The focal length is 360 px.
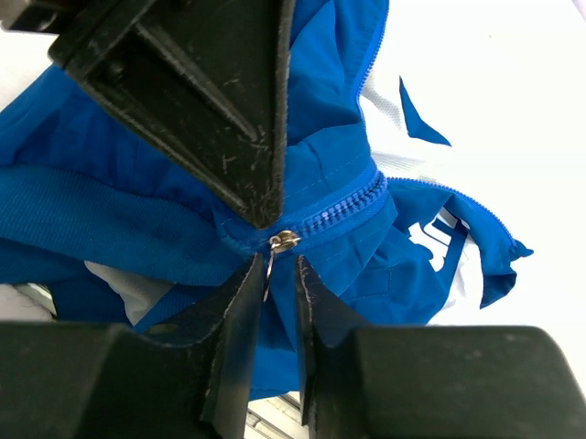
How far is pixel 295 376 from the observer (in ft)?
0.732

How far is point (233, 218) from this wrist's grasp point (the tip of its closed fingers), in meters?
0.027

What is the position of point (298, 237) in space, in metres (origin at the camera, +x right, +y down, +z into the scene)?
(0.002, 0.005, 0.150)

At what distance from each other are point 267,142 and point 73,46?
0.061 metres

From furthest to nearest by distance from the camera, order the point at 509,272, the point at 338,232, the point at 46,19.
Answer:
the point at 509,272
the point at 338,232
the point at 46,19

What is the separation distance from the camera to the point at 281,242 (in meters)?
0.149

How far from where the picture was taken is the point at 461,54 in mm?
418

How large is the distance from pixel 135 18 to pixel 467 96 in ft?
1.355

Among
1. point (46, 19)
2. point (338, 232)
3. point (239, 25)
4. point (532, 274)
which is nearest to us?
point (46, 19)

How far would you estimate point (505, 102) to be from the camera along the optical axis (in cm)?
44.3

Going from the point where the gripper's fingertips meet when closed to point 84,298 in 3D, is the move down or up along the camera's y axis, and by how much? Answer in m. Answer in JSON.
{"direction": "down", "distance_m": 0.031}

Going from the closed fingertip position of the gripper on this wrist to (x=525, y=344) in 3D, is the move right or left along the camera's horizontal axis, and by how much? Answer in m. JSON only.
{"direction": "right", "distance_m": 0.027}

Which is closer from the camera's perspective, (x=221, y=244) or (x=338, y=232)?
(x=338, y=232)

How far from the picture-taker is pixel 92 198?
19.7 centimetres

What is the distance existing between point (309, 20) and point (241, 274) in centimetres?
20.3

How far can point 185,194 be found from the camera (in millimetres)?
205

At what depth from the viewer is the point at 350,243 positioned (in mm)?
160

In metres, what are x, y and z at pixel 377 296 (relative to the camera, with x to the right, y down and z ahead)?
(0.062, 0.052, 0.262)

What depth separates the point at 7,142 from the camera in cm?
19.0

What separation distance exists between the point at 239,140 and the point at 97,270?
144mm

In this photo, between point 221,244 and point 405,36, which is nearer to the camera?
point 221,244

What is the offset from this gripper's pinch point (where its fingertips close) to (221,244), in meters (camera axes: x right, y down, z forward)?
(-0.034, -0.006, 0.050)

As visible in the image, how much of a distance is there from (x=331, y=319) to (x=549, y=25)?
641 millimetres

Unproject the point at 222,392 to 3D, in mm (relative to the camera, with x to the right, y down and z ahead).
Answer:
(-18, 44, 93)

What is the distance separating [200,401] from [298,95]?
0.154 meters

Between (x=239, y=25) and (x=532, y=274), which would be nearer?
(x=239, y=25)

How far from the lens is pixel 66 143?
195 millimetres
